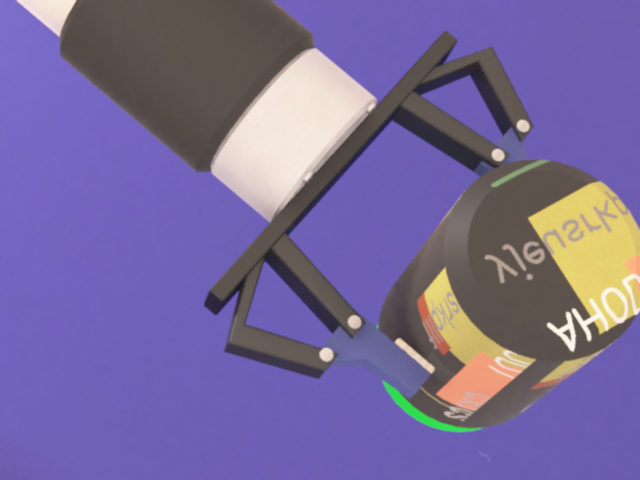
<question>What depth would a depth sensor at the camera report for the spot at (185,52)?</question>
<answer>roughly 58.0 cm</answer>
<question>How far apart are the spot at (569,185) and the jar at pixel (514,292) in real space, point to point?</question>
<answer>roughly 4.1 cm</answer>
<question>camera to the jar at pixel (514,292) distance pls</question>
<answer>roughly 53.9 cm</answer>
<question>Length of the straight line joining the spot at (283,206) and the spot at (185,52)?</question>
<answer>roughly 6.1 cm</answer>
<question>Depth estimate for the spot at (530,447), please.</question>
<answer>roughly 95.3 cm</answer>
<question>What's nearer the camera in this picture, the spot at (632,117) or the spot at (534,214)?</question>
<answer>the spot at (534,214)</answer>
